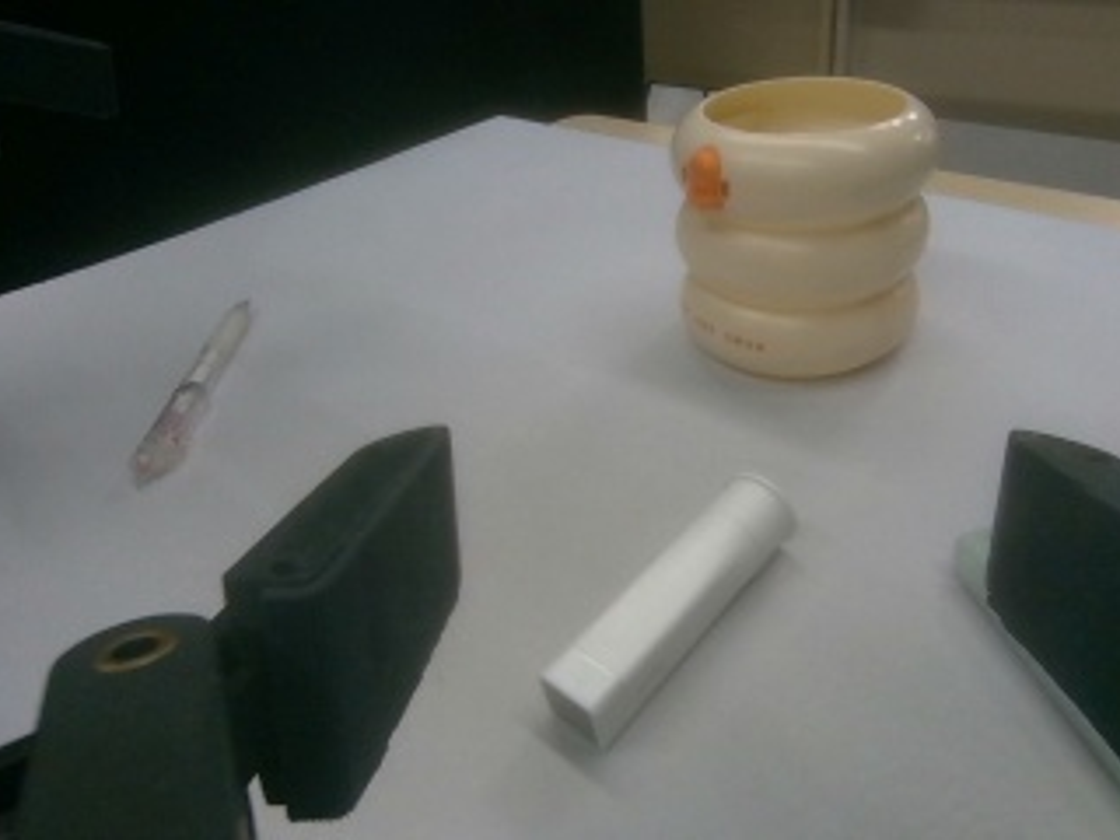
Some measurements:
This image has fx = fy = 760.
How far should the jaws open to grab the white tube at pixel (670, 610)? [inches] 0.9 in
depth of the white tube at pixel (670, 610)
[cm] 20.1 cm
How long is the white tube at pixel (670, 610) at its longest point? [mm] 88 mm
